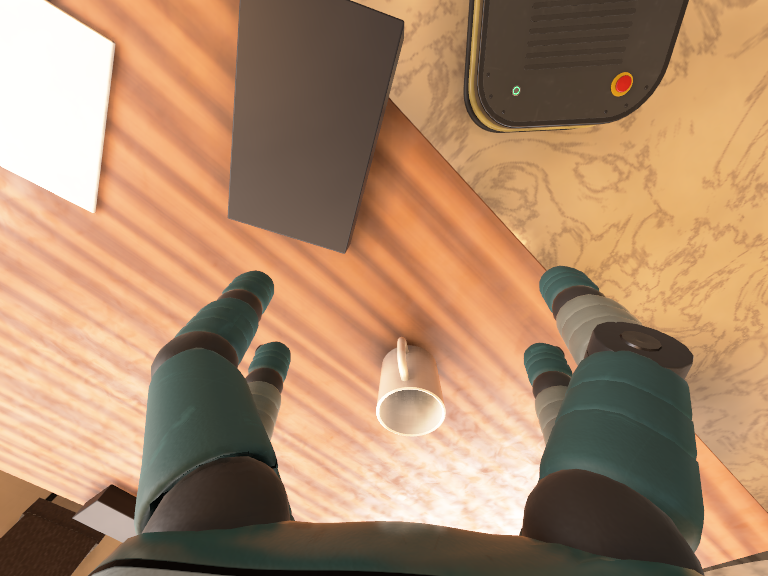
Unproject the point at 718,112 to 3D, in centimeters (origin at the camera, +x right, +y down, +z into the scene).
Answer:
(104.5, -54.8, 88.6)

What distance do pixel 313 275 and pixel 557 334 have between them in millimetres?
358

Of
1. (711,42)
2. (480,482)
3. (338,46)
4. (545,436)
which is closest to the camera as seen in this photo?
(545,436)

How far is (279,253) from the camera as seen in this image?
1.245ft

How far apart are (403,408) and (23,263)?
59.0cm

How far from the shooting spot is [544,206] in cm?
103.5

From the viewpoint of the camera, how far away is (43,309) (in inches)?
17.43

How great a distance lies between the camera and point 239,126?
28.3 cm

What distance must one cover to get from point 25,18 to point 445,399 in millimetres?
675

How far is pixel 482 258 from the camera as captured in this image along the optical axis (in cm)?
36.7

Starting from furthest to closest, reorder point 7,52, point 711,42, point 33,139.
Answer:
point 711,42 → point 33,139 → point 7,52

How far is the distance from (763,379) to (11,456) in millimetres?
2657

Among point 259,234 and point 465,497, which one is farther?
point 465,497

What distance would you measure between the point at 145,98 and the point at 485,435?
0.677 meters

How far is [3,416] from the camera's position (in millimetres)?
563

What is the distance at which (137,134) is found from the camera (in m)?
0.326

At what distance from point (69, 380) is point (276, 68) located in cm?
64.2

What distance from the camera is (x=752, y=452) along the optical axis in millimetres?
1512

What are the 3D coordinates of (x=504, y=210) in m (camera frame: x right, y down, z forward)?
(0.446, -0.287, 1.049)

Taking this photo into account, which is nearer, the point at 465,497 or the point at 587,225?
the point at 465,497

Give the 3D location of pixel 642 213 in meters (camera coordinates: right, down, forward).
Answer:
(0.936, -0.270, 1.027)

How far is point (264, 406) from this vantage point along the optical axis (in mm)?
102
